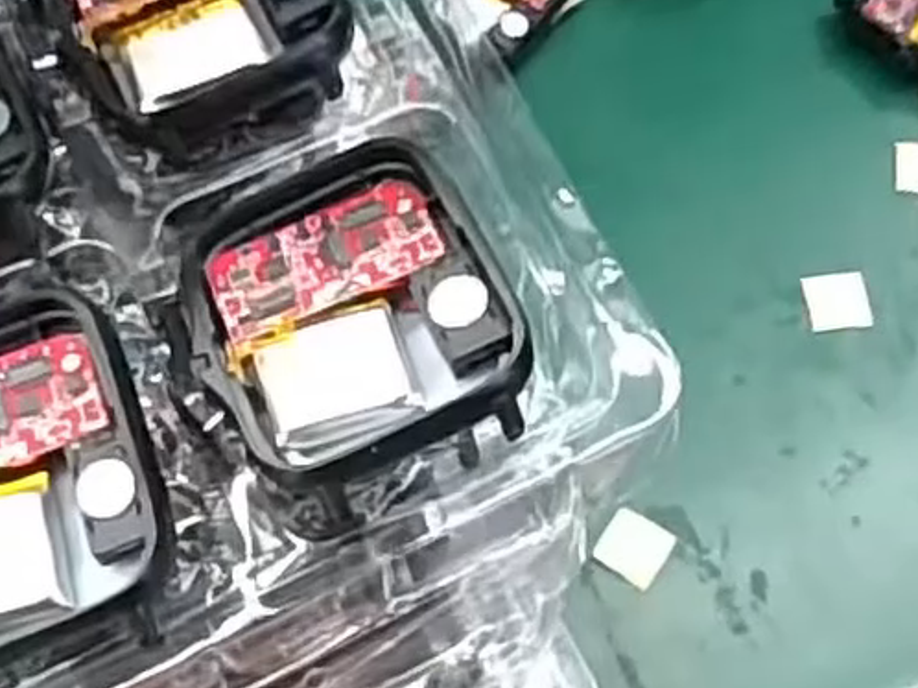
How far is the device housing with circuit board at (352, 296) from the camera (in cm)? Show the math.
Edges: (176, 382), (507, 286)
Physical size ≈ 4.4 cm
Size in pixels = √((507 − 176)² + (382 − 286)²) = 345 px
Focal length ≈ 1190 px
Depth = focal length × physical size / size in pixels = 1190 × 4.4 / 345 = 15.2 cm
